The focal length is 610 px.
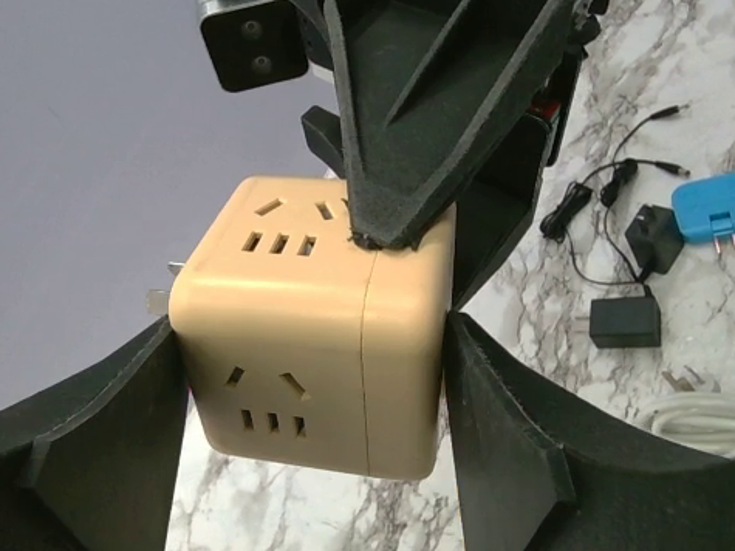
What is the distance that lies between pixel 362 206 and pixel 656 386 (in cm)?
41.3

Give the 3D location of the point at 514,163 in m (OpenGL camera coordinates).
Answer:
(0.050, 0.038, -0.205)

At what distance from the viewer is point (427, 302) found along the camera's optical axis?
4.80 inches

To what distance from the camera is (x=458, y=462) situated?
125mm

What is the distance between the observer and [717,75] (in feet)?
1.940

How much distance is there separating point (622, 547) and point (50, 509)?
0.213 feet

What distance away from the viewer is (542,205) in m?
0.621

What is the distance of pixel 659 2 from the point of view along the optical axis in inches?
27.06

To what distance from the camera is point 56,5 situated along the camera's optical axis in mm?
563

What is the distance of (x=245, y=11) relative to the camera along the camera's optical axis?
0.235 meters

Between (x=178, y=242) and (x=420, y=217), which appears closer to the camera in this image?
(x=420, y=217)

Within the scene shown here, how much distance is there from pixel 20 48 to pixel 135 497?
1.912 feet

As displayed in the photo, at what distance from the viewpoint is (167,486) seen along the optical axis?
12.4 centimetres

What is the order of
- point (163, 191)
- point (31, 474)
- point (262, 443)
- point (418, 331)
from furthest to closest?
point (163, 191) > point (262, 443) > point (418, 331) > point (31, 474)

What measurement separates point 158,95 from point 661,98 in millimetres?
532

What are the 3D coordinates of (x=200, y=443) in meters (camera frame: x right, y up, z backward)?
(-0.193, -0.193, -0.699)

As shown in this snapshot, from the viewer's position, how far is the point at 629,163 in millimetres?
583

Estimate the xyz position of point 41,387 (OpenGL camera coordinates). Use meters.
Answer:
(-0.331, -0.114, -0.604)

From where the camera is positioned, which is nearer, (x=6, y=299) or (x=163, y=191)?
(x=6, y=299)

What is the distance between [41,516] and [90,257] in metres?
0.610

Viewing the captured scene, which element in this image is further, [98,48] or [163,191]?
[163,191]

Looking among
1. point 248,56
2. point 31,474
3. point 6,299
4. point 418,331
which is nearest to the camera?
point 31,474

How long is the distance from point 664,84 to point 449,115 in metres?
0.571
